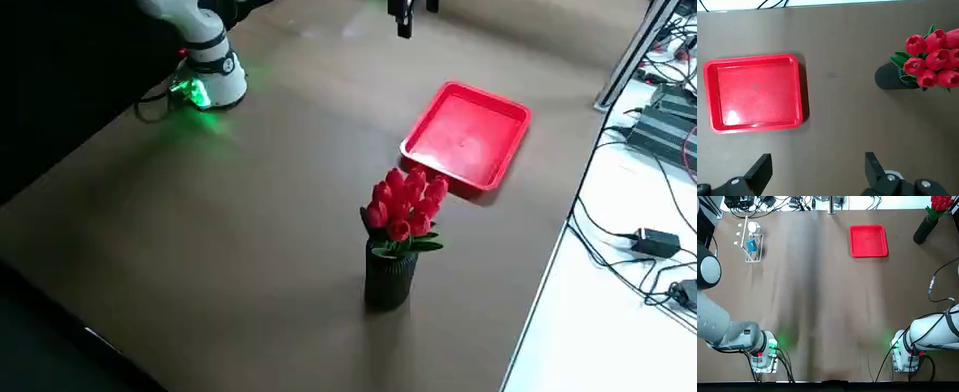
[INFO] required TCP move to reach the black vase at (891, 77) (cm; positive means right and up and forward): 18.9, 8.1, 31.1
